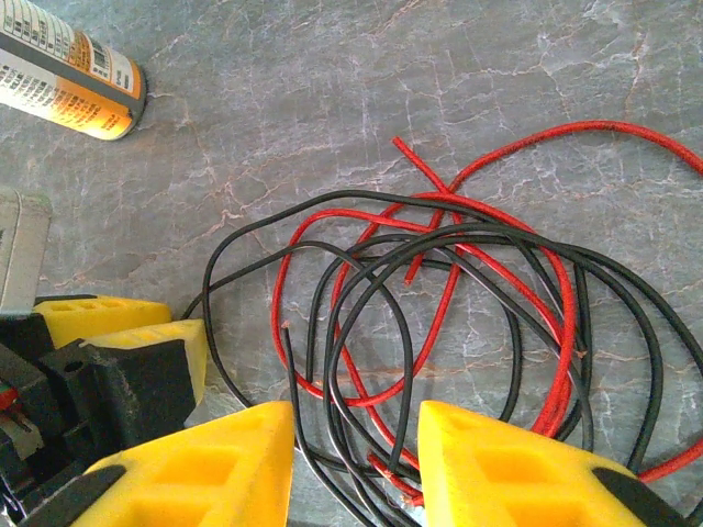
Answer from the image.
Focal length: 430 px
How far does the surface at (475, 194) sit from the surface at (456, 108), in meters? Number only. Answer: 0.04
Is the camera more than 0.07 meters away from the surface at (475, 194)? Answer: Yes.
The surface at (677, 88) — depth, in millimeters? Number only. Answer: 147
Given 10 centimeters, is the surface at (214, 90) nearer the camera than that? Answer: No.
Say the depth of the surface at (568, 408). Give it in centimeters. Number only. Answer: 15
